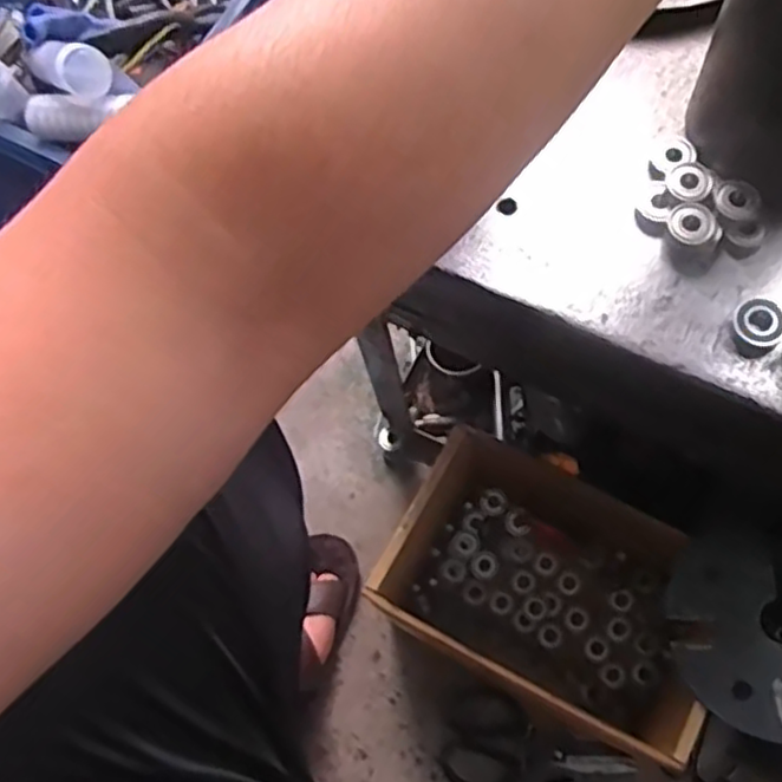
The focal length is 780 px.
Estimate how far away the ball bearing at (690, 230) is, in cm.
51.2
